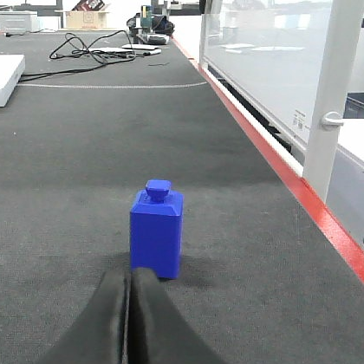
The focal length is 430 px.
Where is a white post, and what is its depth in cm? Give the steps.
Pixel: (324, 87)
Opposite edges: (316, 96), (344, 101)
Size in pixels = sqrt((344 - 316)^2 + (101 - 96)^2) = 28 px
Real size ≈ 3.7 cm
Distance from the camera = focal length * real size / size in pixels = 430 * 3.7 / 28 = 56.8 cm
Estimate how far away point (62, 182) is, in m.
0.628
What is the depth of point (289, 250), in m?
0.455
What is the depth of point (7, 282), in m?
0.407
